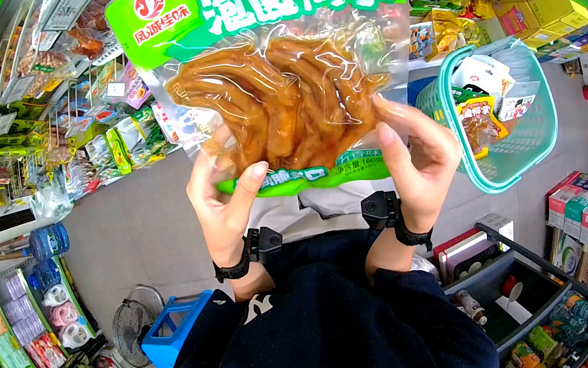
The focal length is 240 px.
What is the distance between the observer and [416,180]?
165 mm

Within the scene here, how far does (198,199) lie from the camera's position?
0.649ft

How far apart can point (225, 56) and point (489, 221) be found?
1415 mm

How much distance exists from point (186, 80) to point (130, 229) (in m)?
1.523

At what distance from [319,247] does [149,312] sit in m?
1.514

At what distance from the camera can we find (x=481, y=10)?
1.749ft

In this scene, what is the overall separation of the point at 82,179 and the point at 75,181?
74 millimetres

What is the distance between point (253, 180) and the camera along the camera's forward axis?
0.192 meters

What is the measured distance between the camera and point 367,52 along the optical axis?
13.1 cm

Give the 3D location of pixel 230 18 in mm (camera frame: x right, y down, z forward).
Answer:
(-38, -98, 115)

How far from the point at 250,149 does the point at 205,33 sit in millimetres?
95

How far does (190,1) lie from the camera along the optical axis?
100mm

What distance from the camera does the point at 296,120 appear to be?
0.551 feet

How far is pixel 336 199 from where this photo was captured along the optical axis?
1.634 feet

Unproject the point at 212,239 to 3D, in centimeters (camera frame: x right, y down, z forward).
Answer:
(-8.2, 5.6, 22.9)

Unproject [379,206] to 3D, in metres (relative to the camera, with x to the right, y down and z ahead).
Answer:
(0.095, 0.025, 0.259)

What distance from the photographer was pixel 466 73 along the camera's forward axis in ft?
1.250
